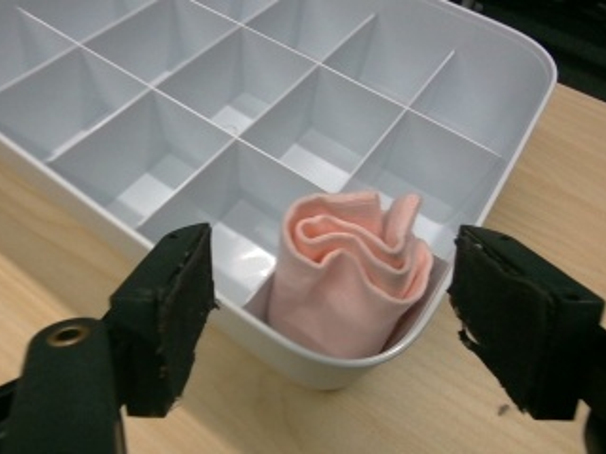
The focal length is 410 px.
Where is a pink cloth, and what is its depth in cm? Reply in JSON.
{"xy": [355, 260], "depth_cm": 15.4}
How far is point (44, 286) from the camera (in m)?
0.225
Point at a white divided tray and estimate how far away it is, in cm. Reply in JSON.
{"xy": [180, 112], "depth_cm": 23.2}
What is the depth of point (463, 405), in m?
0.208
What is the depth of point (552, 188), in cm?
29.0
